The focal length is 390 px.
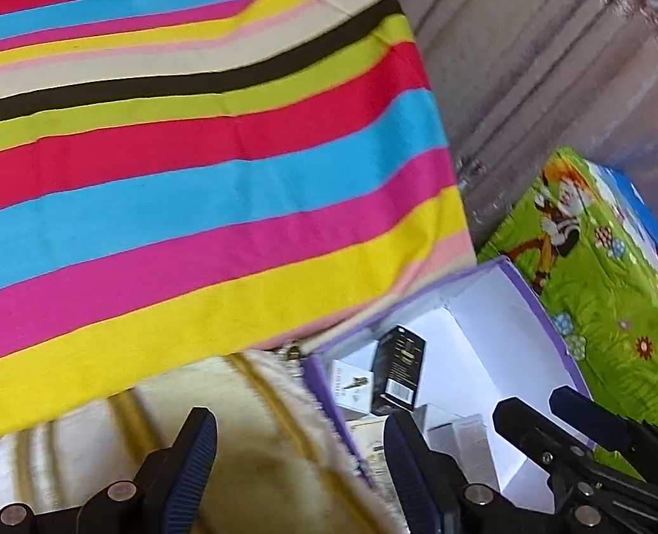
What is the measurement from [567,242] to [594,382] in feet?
0.81

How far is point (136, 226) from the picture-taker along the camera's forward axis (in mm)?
231

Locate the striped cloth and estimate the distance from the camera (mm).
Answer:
(178,128), 302 mm

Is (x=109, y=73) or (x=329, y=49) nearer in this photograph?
(x=109, y=73)

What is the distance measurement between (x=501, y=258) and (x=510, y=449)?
0.755 ft

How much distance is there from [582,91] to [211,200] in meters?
0.93

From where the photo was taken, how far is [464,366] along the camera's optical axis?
441mm

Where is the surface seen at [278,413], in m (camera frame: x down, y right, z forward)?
(0.065, -0.022, 0.165)

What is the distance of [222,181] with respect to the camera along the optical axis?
11.27 inches

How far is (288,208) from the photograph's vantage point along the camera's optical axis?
299 millimetres

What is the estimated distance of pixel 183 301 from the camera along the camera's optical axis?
216mm

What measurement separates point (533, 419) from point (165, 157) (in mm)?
293

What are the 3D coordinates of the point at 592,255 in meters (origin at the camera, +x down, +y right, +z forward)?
(-0.032, 0.436, 0.542)

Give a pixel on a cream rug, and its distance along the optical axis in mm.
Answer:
(280, 510), 117 mm

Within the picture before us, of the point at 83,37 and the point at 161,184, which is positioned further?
the point at 83,37

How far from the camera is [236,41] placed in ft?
1.36

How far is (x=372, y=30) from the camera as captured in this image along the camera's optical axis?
384 millimetres

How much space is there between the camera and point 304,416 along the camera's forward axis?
0.17 meters

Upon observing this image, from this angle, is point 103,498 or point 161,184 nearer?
point 103,498
